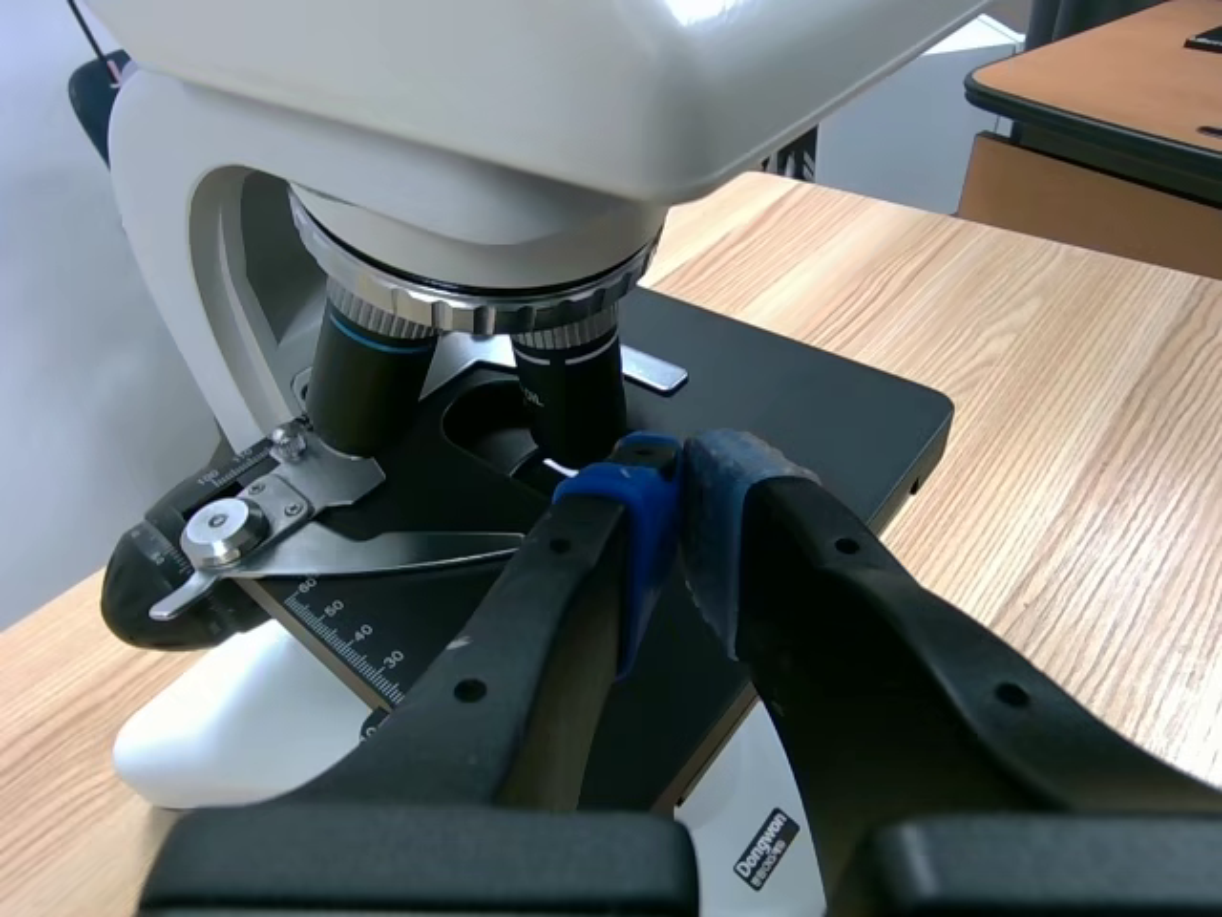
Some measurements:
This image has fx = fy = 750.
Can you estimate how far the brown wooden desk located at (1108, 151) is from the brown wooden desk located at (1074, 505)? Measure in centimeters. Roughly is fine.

~63 cm

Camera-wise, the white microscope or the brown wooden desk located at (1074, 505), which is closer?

the white microscope

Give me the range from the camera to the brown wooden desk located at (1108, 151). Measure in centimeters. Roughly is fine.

~81 cm

